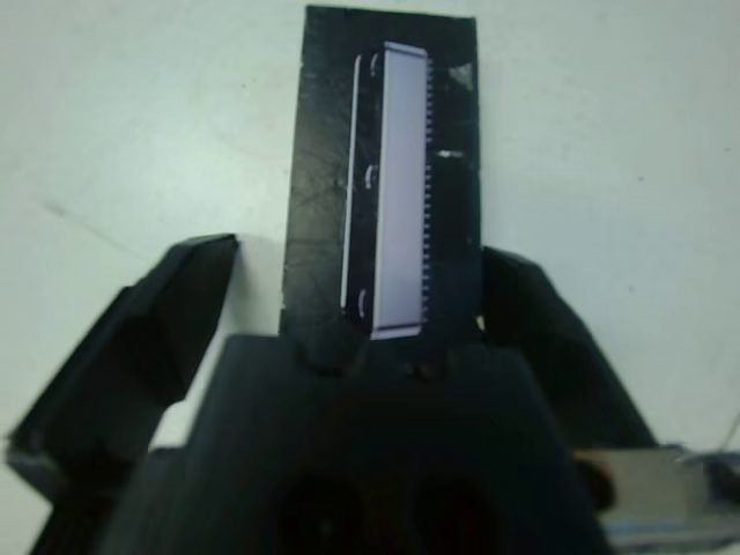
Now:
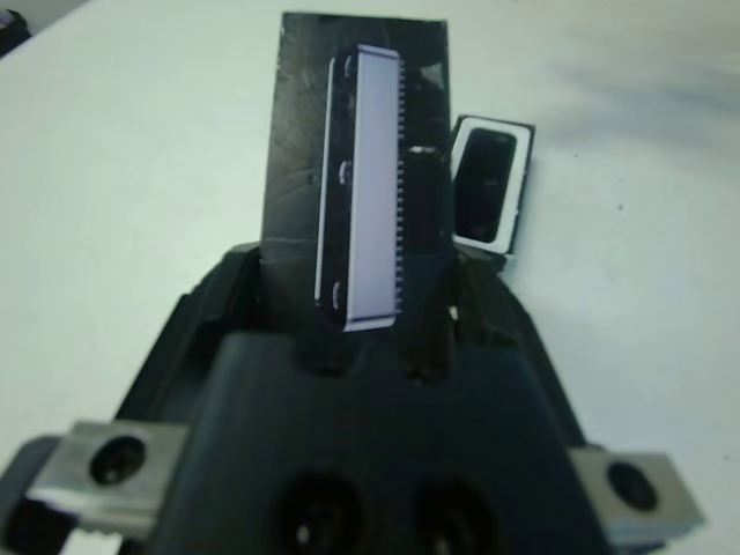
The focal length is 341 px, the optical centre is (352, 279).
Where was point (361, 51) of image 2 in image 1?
moved
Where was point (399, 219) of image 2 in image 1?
moved
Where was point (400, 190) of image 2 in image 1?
moved
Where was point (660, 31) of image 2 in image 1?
out of view
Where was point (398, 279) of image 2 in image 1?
moved
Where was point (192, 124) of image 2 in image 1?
out of view
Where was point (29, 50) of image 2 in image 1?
out of view
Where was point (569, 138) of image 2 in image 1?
out of view
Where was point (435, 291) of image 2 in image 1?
moved
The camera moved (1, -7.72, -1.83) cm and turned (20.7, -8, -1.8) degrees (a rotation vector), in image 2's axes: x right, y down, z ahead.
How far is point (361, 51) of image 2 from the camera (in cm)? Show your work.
Match in image 1: it moved, so can't triangulate
Estimated depth ≈ 11.3 cm
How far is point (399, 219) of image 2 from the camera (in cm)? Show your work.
Match in image 1: it moved, so can't triangulate
Estimated depth ≈ 10.2 cm
